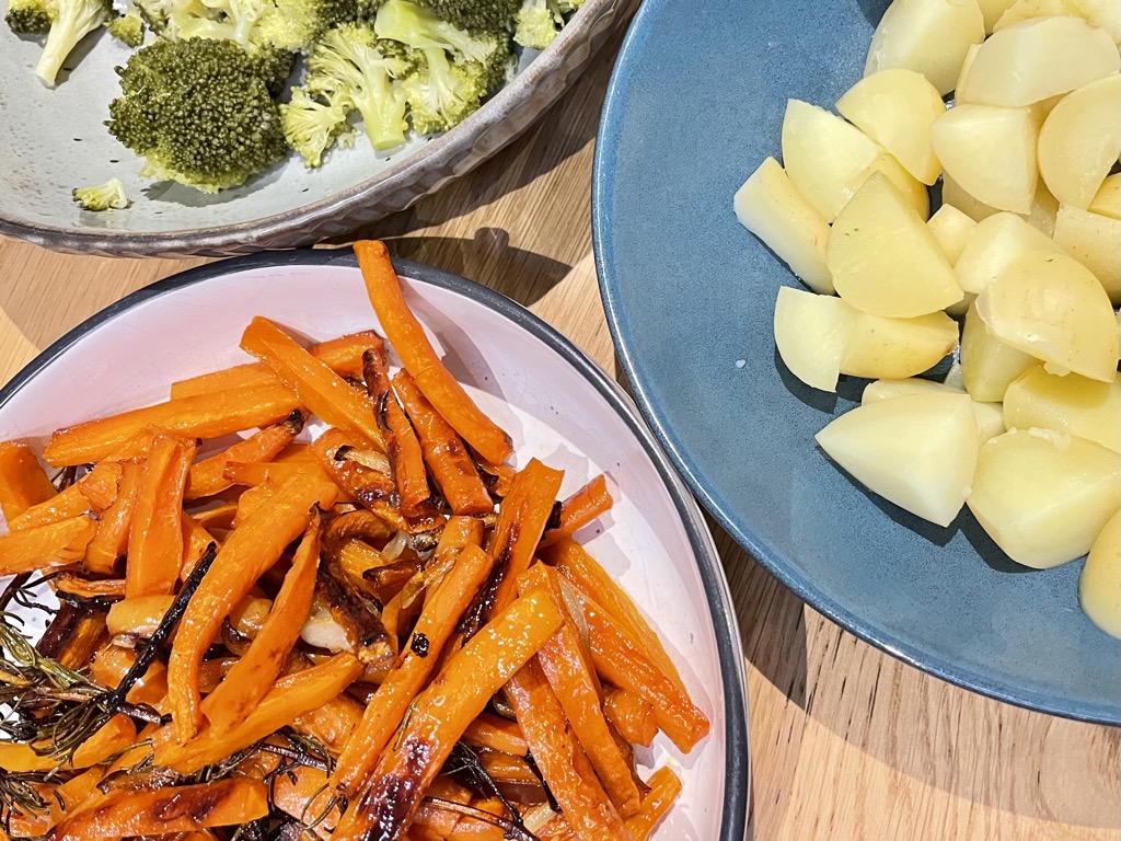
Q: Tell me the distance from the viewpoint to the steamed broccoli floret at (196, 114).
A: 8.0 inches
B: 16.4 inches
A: B
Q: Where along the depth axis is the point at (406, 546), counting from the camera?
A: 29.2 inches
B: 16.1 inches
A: B
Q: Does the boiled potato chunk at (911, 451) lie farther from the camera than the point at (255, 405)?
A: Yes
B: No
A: B
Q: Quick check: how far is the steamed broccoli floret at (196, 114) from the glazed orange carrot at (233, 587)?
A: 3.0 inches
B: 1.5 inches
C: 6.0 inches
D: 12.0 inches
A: C
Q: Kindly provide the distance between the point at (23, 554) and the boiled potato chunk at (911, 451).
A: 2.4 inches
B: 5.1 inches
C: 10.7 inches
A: C
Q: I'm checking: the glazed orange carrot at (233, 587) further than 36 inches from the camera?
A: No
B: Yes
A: A
